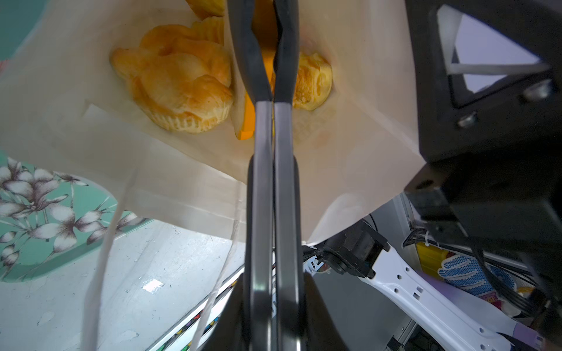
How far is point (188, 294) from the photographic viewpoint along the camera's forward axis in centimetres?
32.6

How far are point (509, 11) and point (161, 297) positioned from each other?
42.4 centimetres

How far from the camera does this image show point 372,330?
55.2 centimetres

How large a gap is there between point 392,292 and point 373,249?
0.190 ft

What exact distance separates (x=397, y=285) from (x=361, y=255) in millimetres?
60

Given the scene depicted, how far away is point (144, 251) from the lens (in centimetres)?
29.4

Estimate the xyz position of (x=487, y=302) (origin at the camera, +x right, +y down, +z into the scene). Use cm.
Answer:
(51.6, 29.6, 48.2)

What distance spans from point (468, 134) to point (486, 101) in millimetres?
13

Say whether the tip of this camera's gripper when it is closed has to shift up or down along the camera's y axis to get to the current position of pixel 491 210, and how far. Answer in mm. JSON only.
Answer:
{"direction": "up", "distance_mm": 38}

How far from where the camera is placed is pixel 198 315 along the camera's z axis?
338mm

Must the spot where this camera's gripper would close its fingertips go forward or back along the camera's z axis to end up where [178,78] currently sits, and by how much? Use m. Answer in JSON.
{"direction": "forward", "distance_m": 0.057}

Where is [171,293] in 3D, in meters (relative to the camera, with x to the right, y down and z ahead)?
(-0.165, 0.180, 0.315)

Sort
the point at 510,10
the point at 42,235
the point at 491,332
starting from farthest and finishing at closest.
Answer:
1. the point at 491,332
2. the point at 42,235
3. the point at 510,10

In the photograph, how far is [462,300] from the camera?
51.0 centimetres

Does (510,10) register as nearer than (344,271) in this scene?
Yes

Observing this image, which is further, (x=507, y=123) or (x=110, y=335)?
(x=110, y=335)

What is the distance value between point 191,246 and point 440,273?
2.119 ft

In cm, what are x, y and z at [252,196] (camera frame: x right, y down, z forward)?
(-0.9, 0.8, 7.4)

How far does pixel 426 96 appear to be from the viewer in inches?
3.88

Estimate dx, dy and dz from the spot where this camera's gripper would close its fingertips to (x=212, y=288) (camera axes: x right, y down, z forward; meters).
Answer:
(-0.109, 0.138, 0.250)

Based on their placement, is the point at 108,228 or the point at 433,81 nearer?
the point at 433,81

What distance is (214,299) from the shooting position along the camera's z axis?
340 millimetres

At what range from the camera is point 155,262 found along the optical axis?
0.989 ft

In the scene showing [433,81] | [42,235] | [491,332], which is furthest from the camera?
[491,332]

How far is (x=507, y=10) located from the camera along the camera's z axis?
0.228ft

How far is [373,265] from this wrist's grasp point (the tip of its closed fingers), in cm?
26.2

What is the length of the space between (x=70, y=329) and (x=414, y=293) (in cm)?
47.6
